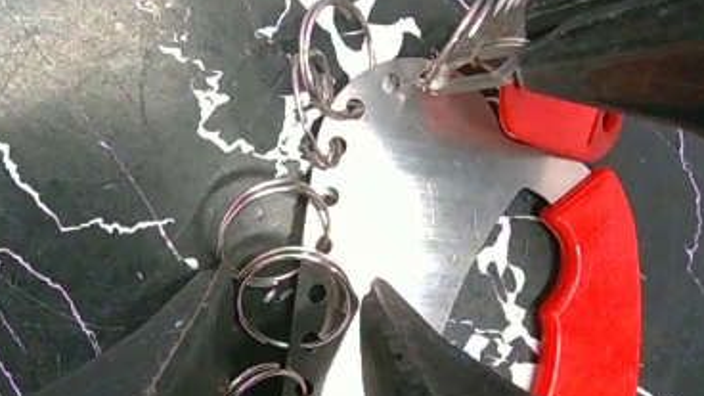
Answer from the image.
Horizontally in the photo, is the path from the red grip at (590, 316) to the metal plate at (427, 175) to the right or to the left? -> Left
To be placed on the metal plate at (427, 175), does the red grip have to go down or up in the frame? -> Up
